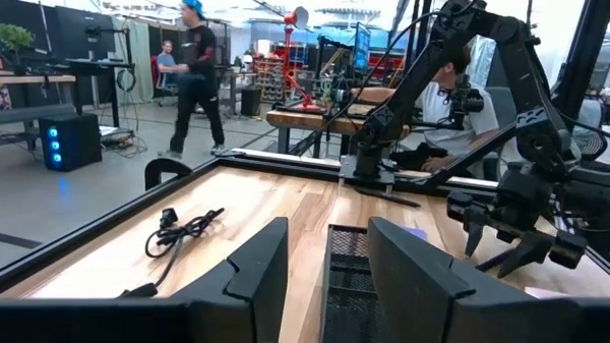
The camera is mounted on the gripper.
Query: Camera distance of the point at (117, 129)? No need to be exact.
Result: 3.98 meters
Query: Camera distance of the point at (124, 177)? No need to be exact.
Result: 3.02 meters
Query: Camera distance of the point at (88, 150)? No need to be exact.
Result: 3.26 meters
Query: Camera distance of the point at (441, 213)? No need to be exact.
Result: 0.65 meters
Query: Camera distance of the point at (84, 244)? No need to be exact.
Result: 0.45 meters
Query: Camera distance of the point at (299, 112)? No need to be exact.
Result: 1.88 meters
